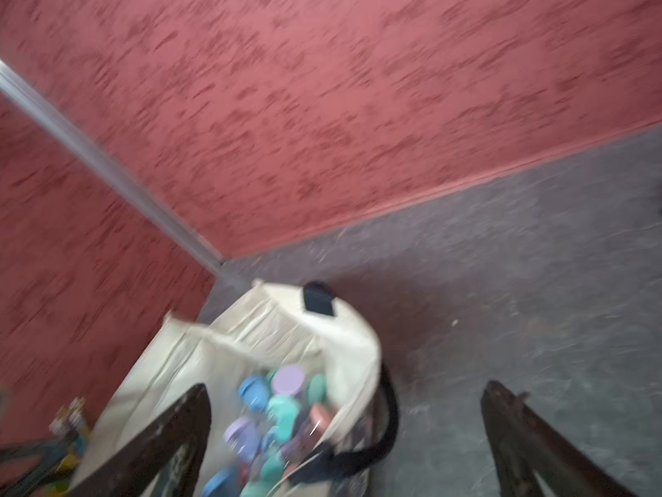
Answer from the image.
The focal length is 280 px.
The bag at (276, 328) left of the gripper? Yes
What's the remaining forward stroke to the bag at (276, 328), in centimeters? 22.4 centimeters
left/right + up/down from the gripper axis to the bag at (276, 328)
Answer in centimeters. 9.0 centimeters to the left, then 17.3 centimeters down
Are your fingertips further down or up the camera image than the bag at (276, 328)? Down
